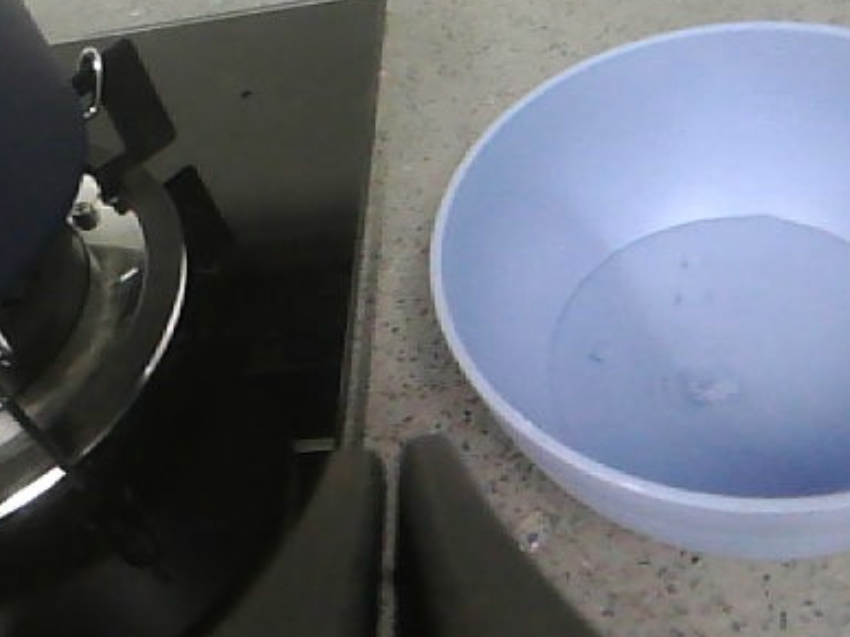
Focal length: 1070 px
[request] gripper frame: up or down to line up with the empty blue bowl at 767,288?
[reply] Down.
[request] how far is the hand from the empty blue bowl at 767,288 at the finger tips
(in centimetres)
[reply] ~23.5 centimetres.
